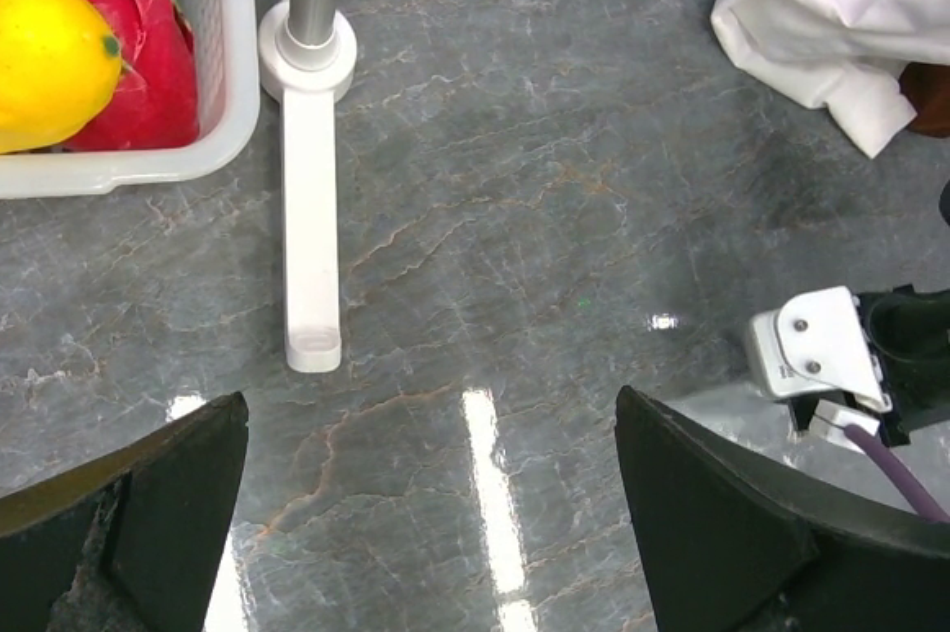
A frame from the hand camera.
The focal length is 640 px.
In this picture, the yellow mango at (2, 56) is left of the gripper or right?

left

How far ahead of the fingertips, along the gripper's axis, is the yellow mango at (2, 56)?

0.118 m

